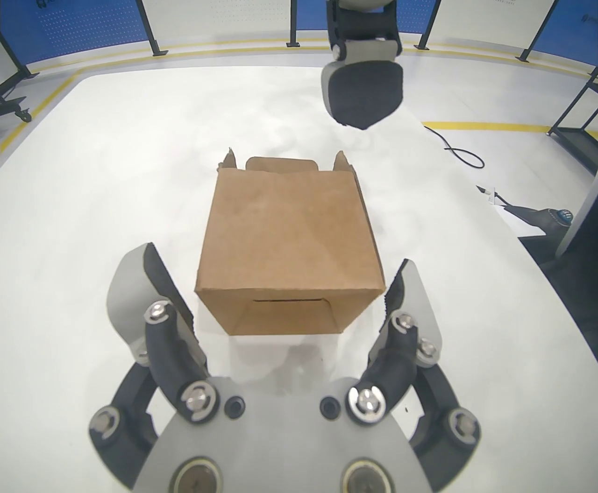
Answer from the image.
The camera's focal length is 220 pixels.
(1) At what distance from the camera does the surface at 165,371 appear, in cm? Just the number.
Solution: 6.4
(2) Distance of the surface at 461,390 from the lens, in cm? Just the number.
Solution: 14.0
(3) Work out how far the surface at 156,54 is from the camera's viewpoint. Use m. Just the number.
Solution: 2.186
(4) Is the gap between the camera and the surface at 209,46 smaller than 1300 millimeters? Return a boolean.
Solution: false
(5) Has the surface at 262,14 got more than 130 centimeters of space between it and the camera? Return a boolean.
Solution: true
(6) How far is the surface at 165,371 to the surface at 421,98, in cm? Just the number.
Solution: 230.1
